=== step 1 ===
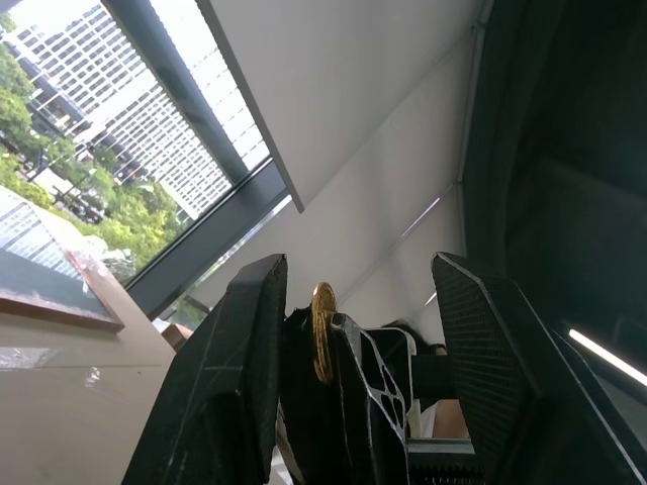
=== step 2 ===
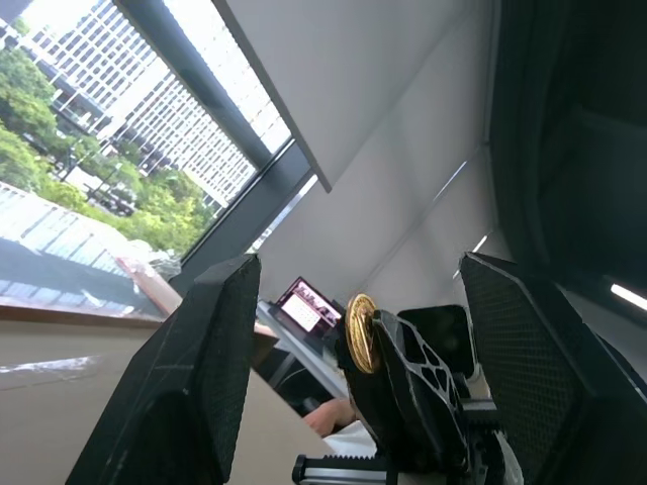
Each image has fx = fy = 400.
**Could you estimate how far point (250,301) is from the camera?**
Looks like 93 millimeters.

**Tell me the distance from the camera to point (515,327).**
Around 76 millimeters.

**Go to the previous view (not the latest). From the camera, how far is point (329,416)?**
Somewhere near 83 millimeters.

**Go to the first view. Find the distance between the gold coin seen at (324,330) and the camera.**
Approximately 95 millimeters.

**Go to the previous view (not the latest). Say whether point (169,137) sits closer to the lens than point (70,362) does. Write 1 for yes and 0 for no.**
0

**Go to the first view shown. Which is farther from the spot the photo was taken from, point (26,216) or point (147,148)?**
The more distant is point (147,148).

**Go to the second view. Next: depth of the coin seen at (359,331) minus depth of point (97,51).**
Close to -1363 millimeters.

